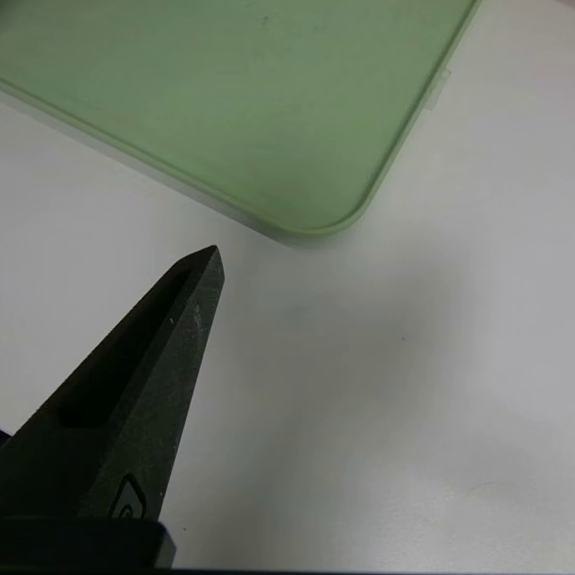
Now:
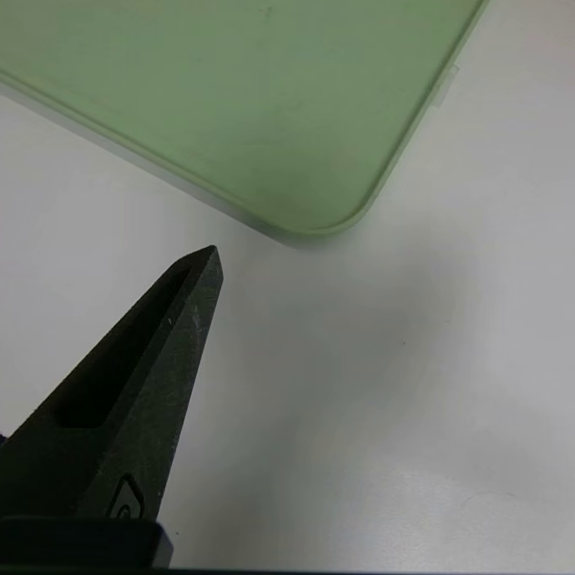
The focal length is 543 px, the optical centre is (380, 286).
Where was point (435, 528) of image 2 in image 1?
[438, 520]
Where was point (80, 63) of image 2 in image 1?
[82, 73]
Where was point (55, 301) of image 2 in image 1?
[61, 305]
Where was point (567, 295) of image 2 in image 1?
[562, 289]
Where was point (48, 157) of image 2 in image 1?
[53, 165]
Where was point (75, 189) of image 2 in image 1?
[79, 196]
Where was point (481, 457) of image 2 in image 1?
[482, 449]
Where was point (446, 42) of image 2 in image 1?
[438, 47]
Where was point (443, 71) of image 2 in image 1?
[436, 74]
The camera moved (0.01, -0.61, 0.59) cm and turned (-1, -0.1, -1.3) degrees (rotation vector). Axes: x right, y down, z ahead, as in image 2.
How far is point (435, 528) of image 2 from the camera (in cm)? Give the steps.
In image 1: (438, 520)
Lens distortion: small
With the camera's turn undone = (438, 520) rotated by (1, 0.1, 1.3) degrees = (433, 510)
Disparity in y = 510 - 528 = -18 px
Pixels from centre = 510 - 286 = 224 px
Depth = (focal length * move down - pixels from centre * move ahead) / disparity = (543 * (-0.61) - 224 * 0.59) / (-18) = (-331.23 - 132.16) / (-18) = -463.39 / (-18) = 25.7 cm
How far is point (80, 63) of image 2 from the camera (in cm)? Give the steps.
In image 1: (82, 73)
Lens distortion: small
With the camera's turn undone = (82, 73) rotated by (1, 0.1, 1.3) degrees = (86, 55)
Disparity in y = 55 - 63 = -8 px, too small to triangulate
Estimated depth ~ 28.9 cm
